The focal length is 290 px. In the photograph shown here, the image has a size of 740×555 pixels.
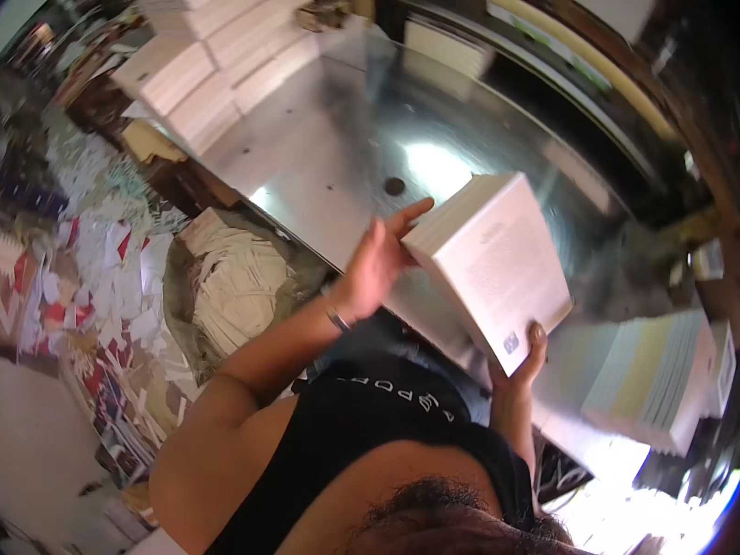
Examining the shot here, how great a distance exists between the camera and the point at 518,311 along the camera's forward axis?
0.310 metres

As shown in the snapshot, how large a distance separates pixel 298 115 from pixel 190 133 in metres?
0.305

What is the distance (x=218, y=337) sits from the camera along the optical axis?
681mm

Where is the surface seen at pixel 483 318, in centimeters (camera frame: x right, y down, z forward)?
(12.6, 4.5, 29.9)

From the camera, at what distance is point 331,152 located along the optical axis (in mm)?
827

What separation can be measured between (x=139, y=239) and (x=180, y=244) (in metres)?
0.785

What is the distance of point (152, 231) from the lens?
1171mm

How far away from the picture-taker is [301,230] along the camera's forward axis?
90.0cm

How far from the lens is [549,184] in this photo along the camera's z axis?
0.520m

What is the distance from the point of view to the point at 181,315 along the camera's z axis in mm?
637

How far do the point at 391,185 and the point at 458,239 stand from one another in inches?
11.10

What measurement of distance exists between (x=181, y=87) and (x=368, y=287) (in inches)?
18.47

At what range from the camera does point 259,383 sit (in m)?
0.333

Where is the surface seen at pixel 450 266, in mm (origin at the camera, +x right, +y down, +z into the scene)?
(76, -10, 266)

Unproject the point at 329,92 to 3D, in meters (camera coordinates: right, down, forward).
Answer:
(-0.099, -0.504, 0.655)

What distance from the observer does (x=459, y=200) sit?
32.5 cm

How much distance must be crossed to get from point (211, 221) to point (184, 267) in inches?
6.97

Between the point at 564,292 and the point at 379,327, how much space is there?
0.354m

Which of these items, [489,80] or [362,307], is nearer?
[362,307]

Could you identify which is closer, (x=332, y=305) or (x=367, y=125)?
(x=332, y=305)
